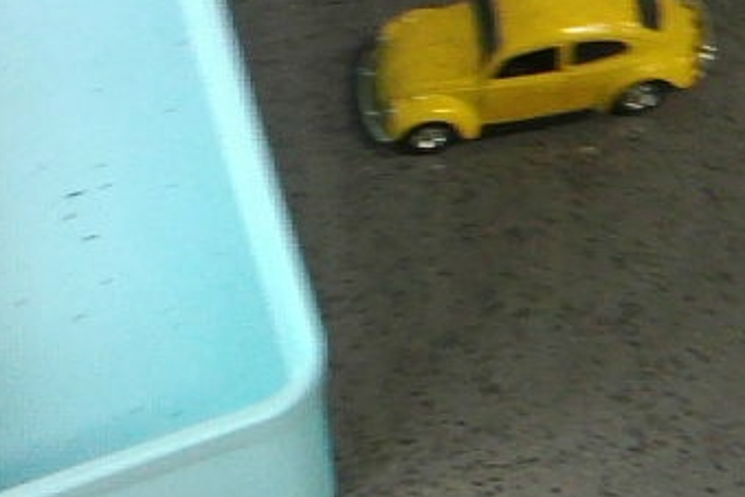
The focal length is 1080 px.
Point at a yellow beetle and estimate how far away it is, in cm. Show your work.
Pixel: (557, 36)
Edges: (357, 80), (706, 13)
Span in the image = √((706 - 357)² + (80 - 13)²) = 355 px
True span ≈ 11.6 cm
Depth = focal length × true span / span in the image = 1080 × 11.6 / 355 = 35.3 cm
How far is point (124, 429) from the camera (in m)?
0.333
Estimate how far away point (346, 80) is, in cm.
38.4
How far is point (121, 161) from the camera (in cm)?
37.6
